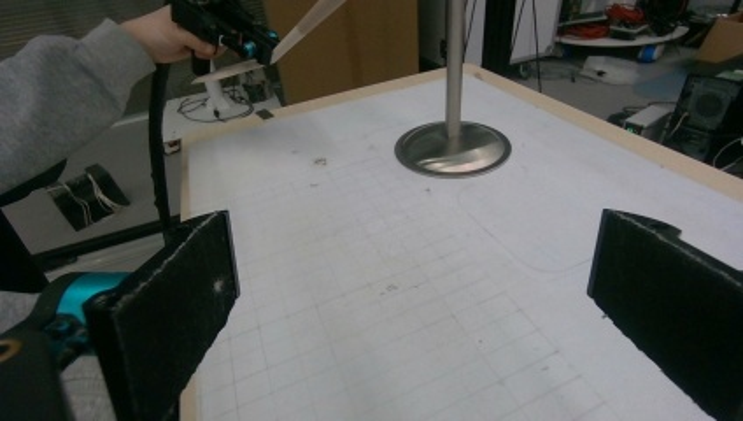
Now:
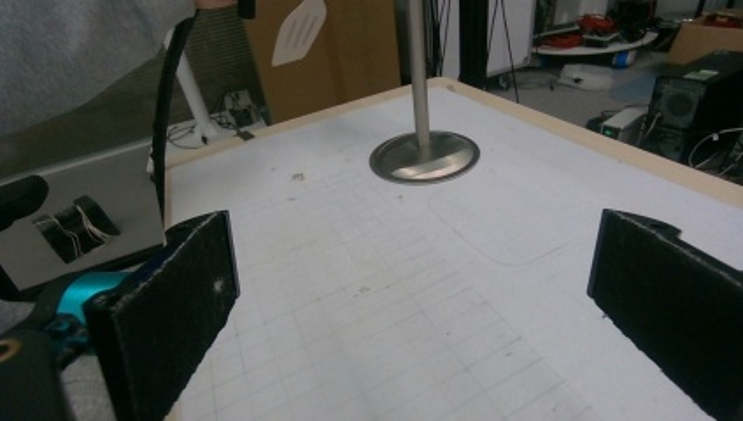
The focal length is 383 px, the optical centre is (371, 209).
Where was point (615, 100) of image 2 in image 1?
[639, 96]
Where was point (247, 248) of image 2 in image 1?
[268, 234]
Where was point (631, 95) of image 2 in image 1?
[656, 92]
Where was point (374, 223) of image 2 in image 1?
[400, 217]
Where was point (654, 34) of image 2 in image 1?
[685, 28]
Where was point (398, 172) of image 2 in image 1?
[425, 164]
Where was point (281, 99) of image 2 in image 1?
[296, 76]
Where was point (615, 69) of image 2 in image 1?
[641, 63]
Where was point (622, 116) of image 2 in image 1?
[647, 113]
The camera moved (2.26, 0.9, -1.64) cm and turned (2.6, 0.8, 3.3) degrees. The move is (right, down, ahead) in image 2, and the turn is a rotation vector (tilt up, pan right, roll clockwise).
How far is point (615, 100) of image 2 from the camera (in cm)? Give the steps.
In image 1: (639, 96)
Lens distortion: small
Without the rotation = (639, 96) rotated by (-2.6, -0.8, -3.3) degrees = (621, 101)
Disparity in x = 621 - 615 = 6 px, too small to triangulate
Depth by eye ≈ 233.3 cm
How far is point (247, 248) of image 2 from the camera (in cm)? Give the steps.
In image 1: (268, 234)
Lens distortion: small
Without the rotation = (268, 234) rotated by (-2.6, -0.8, -3.3) degrees = (264, 258)
Disparity in x = 264 - 247 = 17 px
Pixels from centre = 264 - 371 = -107 px
Depth = (focal length × move right - pixels from centre × move ahead) / disparity = (383 × 2.26 - (-107) × (-1.64)) / 17 = (865.58 - 175.48) / 17 = 690.1 / 17 = 40.6 cm
